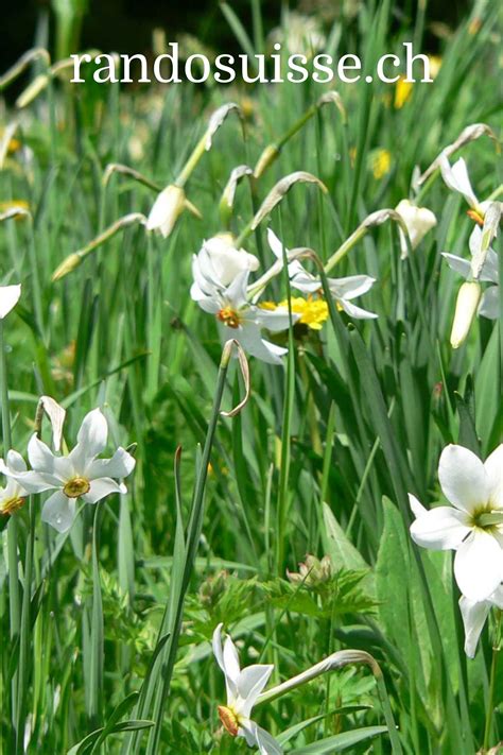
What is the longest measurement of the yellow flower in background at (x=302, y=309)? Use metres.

That's around 0.042 metres.

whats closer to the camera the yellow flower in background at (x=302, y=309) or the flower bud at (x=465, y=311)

Looks like the flower bud.

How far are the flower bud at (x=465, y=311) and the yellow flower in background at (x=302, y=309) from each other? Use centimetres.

They're about 22.1 centimetres apart.

